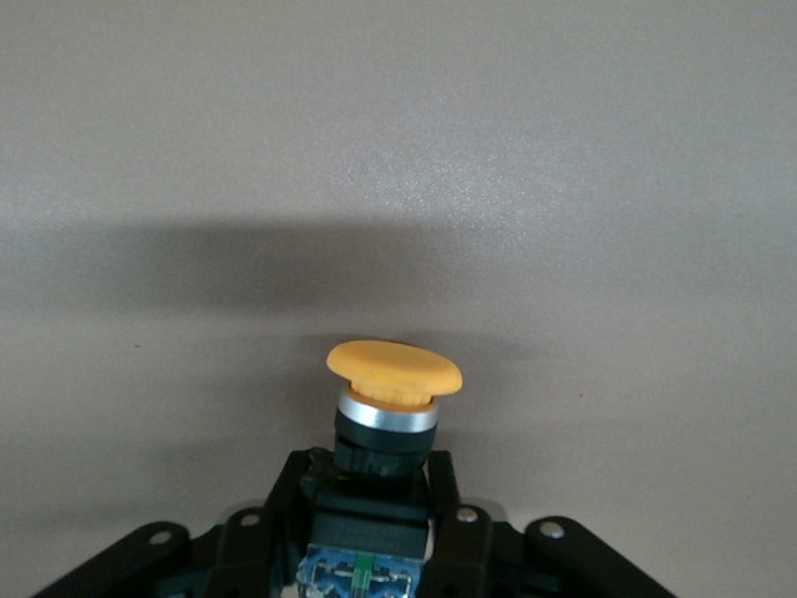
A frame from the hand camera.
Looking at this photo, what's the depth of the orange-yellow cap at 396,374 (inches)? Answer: 5.2 in
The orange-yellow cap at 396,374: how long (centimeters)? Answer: 3.8 cm
